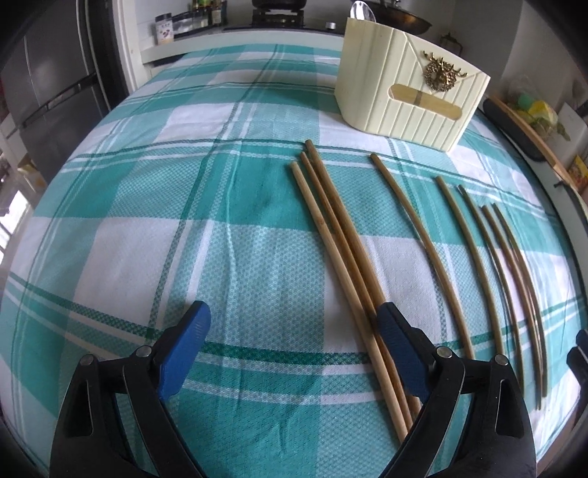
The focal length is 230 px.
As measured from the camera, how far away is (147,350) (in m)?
0.067

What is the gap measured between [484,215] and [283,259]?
0.708ft

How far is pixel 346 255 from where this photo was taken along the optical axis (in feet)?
0.446

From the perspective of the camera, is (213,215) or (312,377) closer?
(312,377)

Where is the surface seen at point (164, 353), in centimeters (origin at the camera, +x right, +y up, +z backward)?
(-4.8, -4.1, -6.8)

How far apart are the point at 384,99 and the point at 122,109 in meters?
0.389

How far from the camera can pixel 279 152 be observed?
0.186 meters

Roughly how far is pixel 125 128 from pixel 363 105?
0.294m

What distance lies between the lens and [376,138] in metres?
0.215

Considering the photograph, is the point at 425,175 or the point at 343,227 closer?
the point at 343,227

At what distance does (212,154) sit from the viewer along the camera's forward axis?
179 mm

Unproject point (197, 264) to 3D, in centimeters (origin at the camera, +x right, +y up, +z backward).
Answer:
(-5.6, -1.3, -12.8)

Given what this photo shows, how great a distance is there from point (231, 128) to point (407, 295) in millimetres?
213

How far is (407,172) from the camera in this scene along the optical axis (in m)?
0.189

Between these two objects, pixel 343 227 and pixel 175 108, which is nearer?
pixel 343 227

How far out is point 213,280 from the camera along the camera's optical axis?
4.89 inches

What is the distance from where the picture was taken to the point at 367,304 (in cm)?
12.0

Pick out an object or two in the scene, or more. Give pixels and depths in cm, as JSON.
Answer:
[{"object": "cream utensil holder", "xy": [411, 95], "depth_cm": 17.0}, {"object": "teal checked tablecloth", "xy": [147, 257], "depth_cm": 12.7}]
